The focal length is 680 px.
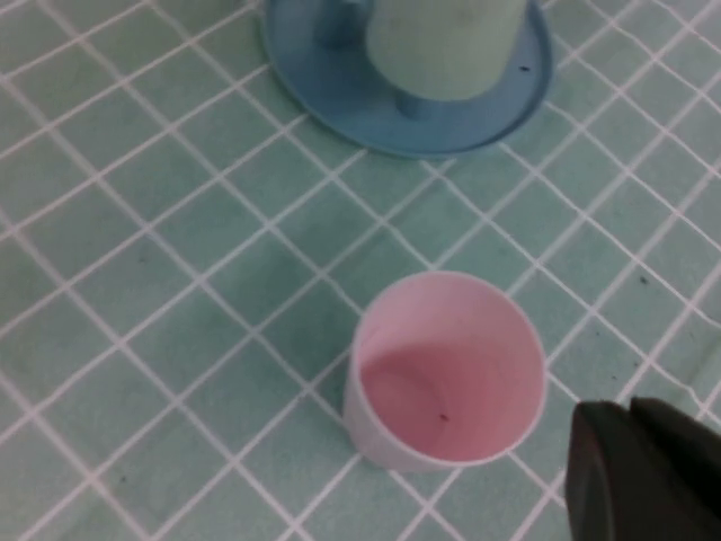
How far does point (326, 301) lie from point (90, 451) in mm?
127

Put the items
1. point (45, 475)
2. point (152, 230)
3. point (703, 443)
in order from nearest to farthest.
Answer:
point (703, 443) → point (45, 475) → point (152, 230)

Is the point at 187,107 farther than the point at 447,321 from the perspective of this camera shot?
Yes

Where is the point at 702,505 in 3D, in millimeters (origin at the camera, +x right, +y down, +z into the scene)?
(40, 27, 82)

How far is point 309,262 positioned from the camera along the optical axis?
0.35m

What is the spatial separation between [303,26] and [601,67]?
0.644ft

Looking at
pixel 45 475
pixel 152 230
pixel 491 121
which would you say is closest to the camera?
pixel 45 475

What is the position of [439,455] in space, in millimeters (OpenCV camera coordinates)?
(35, 82, 314)

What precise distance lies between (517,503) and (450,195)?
16.8 centimetres

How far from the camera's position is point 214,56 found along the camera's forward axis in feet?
1.31

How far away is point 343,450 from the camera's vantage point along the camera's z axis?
318 mm

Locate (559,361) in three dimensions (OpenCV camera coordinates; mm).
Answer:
(103, 44, 359)

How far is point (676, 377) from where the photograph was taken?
36.9 cm

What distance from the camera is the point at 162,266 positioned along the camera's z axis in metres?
0.34

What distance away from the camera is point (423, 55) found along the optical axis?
324mm

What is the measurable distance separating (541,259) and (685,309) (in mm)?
86

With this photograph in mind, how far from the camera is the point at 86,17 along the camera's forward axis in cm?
39.3

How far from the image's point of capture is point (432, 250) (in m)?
0.37

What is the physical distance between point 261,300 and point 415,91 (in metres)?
0.13

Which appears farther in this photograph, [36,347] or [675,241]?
[675,241]

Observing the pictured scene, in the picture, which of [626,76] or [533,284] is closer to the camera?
[533,284]

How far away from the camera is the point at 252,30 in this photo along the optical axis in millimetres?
411
